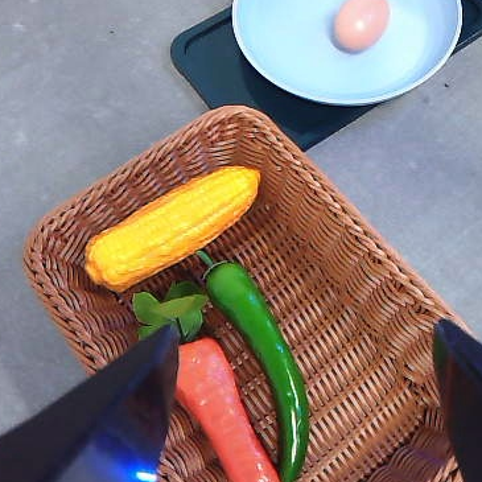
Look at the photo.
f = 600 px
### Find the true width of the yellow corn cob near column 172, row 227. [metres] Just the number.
0.05

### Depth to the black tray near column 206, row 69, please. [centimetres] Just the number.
55

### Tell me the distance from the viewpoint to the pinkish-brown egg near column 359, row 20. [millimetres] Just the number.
532

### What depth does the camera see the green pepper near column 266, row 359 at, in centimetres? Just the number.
39

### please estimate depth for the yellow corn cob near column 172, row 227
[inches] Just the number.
16

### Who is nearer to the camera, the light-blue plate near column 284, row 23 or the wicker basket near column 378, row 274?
wicker basket

